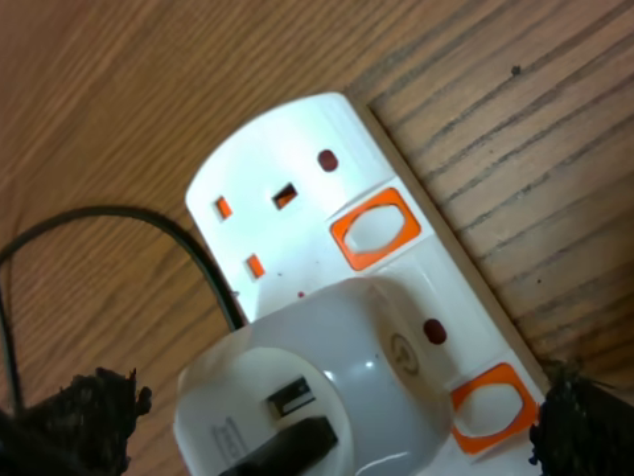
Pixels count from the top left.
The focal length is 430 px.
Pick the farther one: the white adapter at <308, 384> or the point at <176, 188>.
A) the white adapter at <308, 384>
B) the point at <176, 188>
B
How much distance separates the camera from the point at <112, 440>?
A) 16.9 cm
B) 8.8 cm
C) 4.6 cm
B
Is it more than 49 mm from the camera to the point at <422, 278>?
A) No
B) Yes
B
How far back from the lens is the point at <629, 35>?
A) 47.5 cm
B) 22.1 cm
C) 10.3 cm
C
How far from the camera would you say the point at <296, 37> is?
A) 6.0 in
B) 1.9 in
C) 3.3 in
A
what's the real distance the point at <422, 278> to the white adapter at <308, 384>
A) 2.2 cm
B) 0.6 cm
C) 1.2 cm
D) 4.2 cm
D
